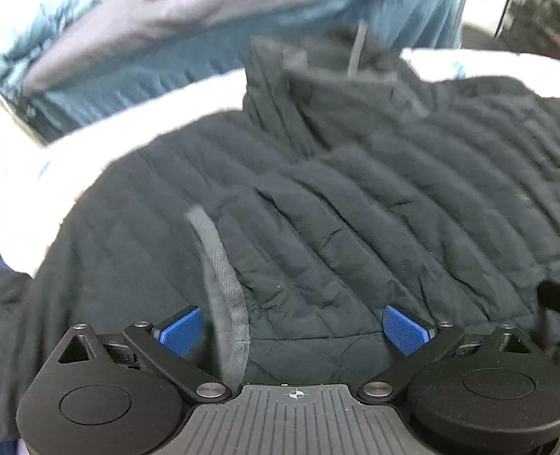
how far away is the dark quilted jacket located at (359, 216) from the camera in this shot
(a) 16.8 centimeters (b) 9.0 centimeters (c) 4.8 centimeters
a
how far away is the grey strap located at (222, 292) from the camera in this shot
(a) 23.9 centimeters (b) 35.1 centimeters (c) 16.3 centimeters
c
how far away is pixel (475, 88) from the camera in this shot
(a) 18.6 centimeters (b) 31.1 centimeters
a
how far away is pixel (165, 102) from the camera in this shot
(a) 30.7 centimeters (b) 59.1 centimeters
a
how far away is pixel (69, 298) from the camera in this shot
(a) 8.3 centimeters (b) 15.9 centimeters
b
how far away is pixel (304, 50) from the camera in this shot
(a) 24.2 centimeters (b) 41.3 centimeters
a
